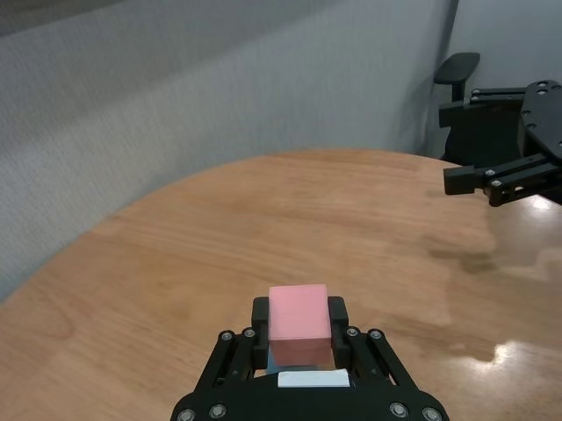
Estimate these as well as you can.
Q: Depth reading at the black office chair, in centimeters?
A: The depth is 102.0 centimetres.
